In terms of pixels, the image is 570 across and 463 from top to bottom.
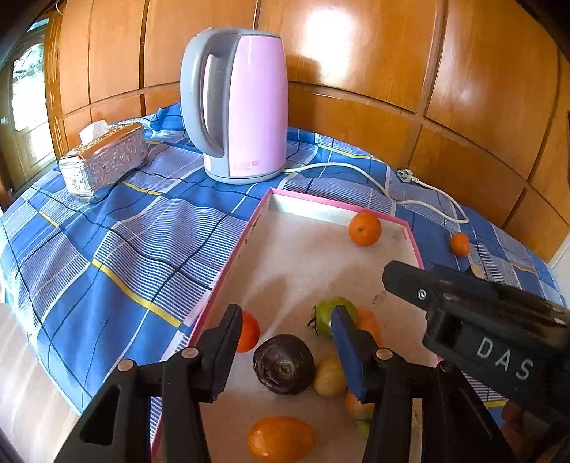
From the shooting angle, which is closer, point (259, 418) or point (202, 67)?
point (259, 418)

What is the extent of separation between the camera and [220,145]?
0.952 ft

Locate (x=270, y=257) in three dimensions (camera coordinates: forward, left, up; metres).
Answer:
(0.224, 0.014, -0.026)

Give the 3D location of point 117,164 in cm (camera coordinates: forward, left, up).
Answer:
(31.5, 30.4, 13.1)

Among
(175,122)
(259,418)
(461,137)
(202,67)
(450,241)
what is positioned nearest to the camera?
(259,418)

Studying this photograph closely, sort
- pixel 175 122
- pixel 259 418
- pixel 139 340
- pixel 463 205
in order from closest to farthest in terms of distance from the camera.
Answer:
pixel 259 418
pixel 139 340
pixel 463 205
pixel 175 122

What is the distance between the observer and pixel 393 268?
0.382ft

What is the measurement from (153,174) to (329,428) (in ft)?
1.449

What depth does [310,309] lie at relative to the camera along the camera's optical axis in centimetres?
18.3

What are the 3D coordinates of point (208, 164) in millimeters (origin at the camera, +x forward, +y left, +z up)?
(326, 118, 106)

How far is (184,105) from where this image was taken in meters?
0.212

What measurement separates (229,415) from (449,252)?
35.5 cm

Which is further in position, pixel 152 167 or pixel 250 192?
pixel 152 167

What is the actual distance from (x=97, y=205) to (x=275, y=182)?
1.014ft

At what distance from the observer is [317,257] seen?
233mm

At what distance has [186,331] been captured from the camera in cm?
15.0

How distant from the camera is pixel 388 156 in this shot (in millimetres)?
452

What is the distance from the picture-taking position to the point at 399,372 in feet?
0.188

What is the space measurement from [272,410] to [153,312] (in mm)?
124

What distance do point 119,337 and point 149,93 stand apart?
680 millimetres

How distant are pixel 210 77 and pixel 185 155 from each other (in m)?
0.213

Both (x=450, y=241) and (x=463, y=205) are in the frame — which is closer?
(x=450, y=241)

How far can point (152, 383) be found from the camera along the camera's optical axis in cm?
5.7
